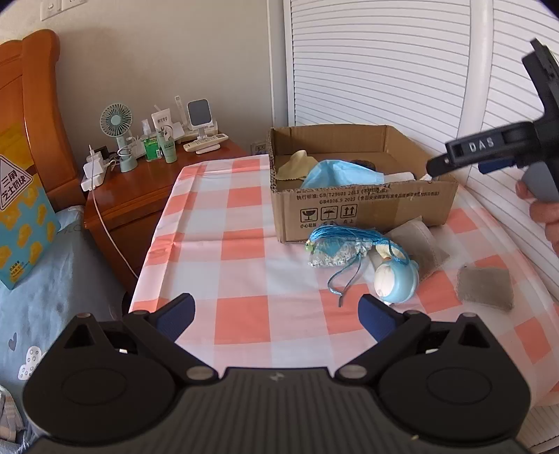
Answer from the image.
Q1. Can you estimate how far point 115,306 is from point 284,425 in meters?
A1. It comes to 0.685 m.

Q2. Depth of point 201,244 from the viewer in meters?
A2. Roughly 0.335 m from the viewpoint.

Q3. What is the Euclidean distance between point 252,116 and point 393,63 in meters?
A3. My estimate is 0.635 m.

Q4. Depth of point 135,189 from the viewer in meters?
A4. About 0.582 m.

Q5. What's the camera-distance offset of point 252,116 beyond point 115,306 in meters?
A5. Around 0.437 m, I think.

Q6. From the camera's viewpoint, is point 402,218 closer in than point 284,425?
A6. no

Q7. Point 393,63 — depth in meters?
A7. Around 0.507 m.

